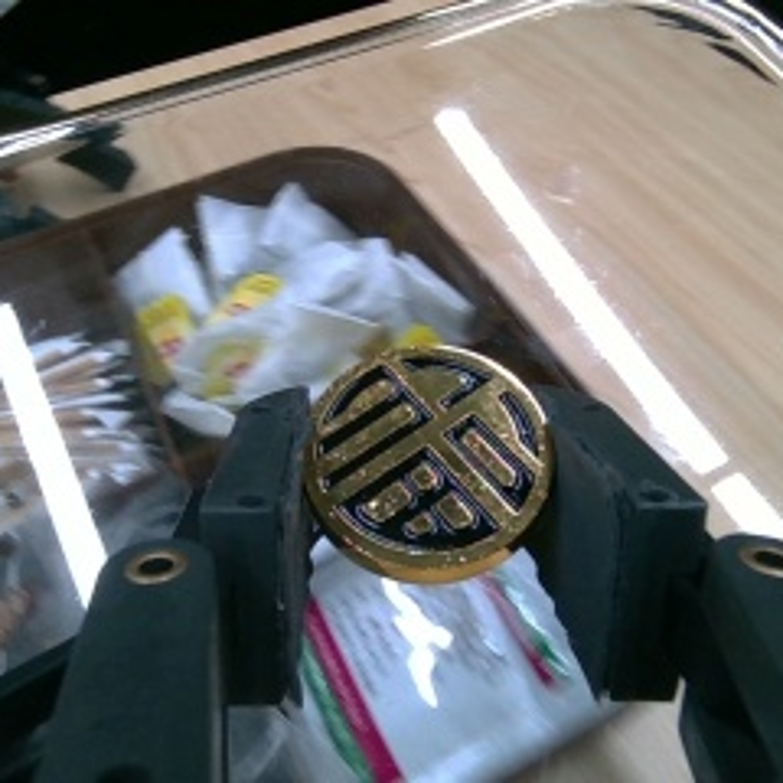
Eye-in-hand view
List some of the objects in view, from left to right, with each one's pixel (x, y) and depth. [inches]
- white yellow packet: [168, 291]; 11.4 in
- white yellow packet: [210, 367]; 10.2 in
- white yellow packet: [210, 419]; 9.6 in
- white yellow packet: [230, 230]; 11.9 in
- white yellow packet: [252, 291]; 11.0 in
- white yellow packet: [291, 223]; 12.2 in
- white yellow packet: [314, 344]; 10.4 in
- white yellow packet: [357, 278]; 10.9 in
- white yellow packet: [432, 308]; 10.9 in

